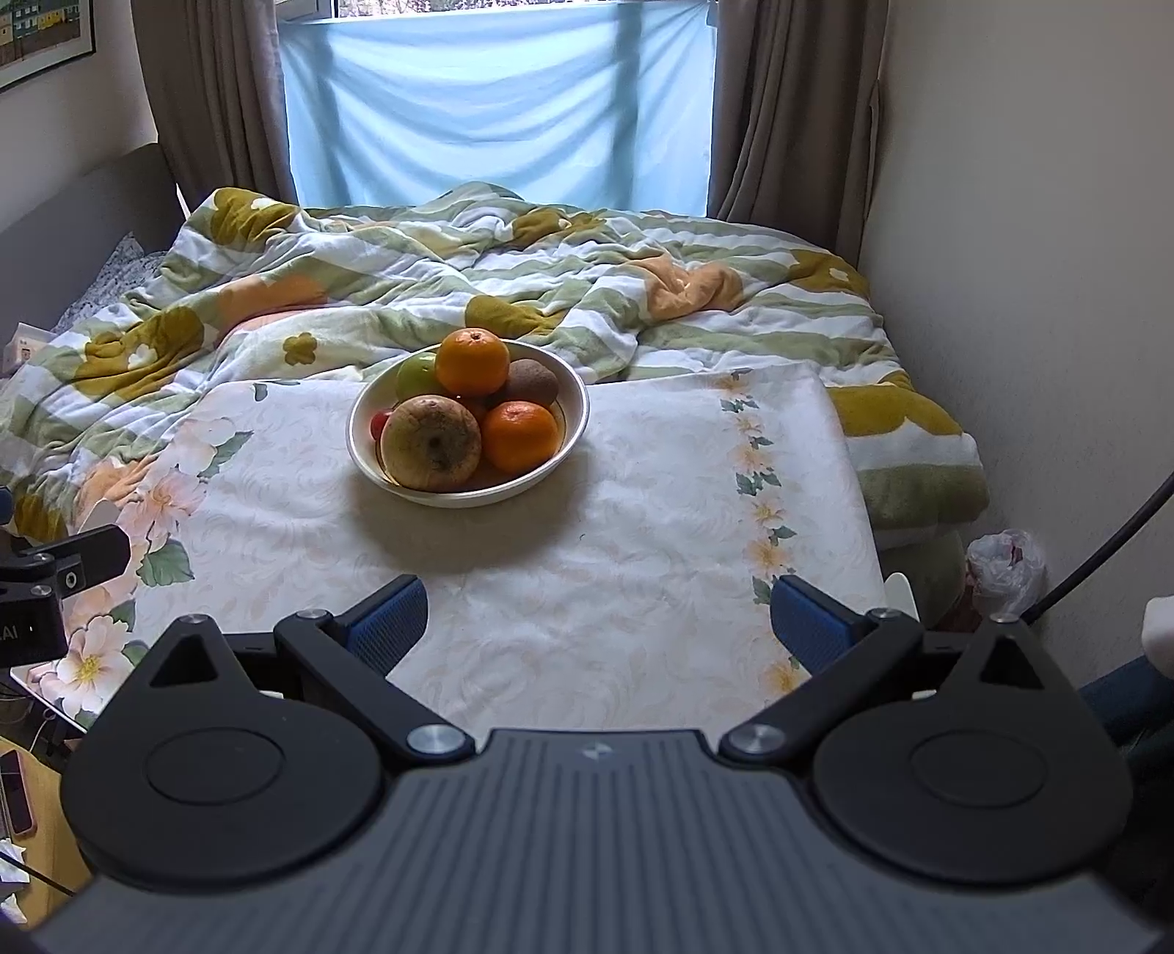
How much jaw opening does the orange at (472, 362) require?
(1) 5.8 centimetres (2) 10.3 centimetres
(1)
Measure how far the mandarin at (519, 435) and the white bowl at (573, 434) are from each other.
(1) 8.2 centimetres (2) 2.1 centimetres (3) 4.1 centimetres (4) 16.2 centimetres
(3)
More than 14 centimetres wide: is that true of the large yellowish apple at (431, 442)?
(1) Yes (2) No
(2)
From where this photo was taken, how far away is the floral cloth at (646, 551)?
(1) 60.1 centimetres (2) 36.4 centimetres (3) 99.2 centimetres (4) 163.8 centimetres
(2)
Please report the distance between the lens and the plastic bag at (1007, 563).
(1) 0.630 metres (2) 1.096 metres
(1)
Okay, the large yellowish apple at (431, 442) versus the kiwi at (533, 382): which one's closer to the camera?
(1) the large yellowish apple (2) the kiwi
(1)
